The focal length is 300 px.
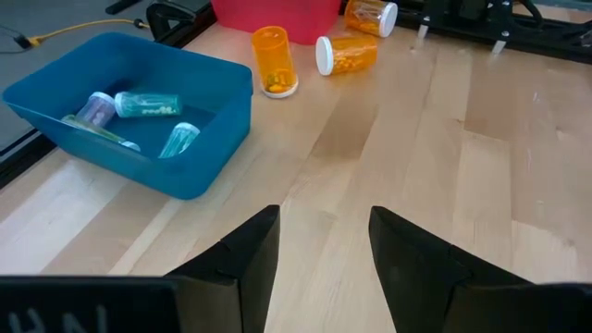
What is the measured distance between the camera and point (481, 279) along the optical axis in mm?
58

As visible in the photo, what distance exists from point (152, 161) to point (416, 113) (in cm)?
28.1

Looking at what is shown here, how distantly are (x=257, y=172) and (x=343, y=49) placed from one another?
0.626ft

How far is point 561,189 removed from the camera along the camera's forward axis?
0.279 metres

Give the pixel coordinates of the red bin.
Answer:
(277, 14)

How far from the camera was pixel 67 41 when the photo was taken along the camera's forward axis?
2.145m

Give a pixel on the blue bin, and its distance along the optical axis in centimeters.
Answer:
(208, 153), 25.0 centimeters

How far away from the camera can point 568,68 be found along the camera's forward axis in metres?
0.406

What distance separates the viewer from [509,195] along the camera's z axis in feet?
0.898

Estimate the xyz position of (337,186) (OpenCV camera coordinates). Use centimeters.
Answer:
(3.6, 1.6, 27.9)

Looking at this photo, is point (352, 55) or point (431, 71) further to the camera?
point (431, 71)

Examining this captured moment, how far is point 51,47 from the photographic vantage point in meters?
2.088

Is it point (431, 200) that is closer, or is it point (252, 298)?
point (252, 298)

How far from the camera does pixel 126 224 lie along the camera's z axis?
252 mm

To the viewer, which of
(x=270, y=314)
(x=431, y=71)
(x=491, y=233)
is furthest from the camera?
(x=431, y=71)

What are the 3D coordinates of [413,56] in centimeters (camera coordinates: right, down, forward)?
(16.2, -15.9, 42.2)

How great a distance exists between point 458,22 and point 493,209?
307mm

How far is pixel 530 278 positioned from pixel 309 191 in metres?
0.186

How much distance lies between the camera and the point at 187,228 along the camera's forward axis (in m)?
0.251
